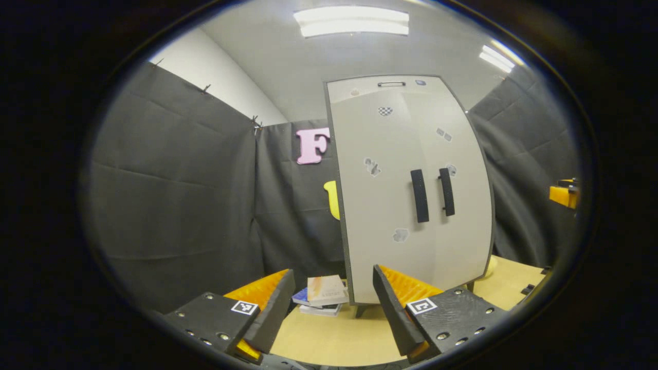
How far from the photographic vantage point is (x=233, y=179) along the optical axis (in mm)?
947

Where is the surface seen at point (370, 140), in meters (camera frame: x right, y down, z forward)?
(0.126, -0.162, 0.469)

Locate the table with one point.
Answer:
(334, 339)

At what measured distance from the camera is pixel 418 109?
1.398ft

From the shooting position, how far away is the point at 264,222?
108.3 centimetres

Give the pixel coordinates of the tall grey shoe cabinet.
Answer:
(411, 185)

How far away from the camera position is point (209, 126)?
76.3 cm

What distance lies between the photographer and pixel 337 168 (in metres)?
0.52

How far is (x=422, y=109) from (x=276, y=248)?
3.961 ft

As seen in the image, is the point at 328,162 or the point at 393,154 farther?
the point at 328,162

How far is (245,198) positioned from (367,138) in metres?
0.92

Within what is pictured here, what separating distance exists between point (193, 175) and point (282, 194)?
25.68 inches

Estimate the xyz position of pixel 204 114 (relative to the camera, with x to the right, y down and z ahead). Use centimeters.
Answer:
(-77.3, -51.9, 70.7)

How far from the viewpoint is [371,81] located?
1.740 feet

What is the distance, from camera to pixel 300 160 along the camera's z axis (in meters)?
1.25

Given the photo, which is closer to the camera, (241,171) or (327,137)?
(241,171)

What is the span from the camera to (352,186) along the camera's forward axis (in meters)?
0.48

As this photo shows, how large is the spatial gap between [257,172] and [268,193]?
0.696 feet

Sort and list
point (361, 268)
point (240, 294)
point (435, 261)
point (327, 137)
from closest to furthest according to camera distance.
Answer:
point (240, 294), point (435, 261), point (361, 268), point (327, 137)
